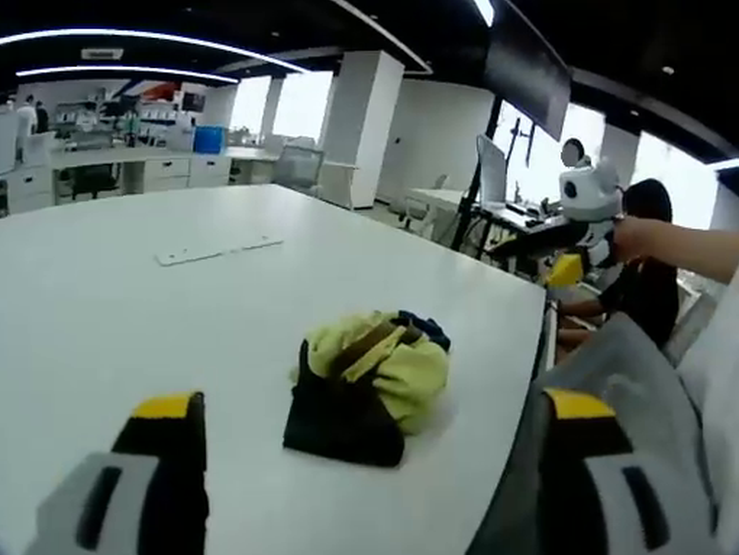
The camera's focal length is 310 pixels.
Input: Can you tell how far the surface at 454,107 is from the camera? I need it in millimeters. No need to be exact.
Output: 4625 millimetres
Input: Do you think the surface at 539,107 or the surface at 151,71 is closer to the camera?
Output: the surface at 539,107
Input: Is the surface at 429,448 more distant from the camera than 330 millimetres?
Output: no
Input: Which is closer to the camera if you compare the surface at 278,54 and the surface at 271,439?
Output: the surface at 271,439
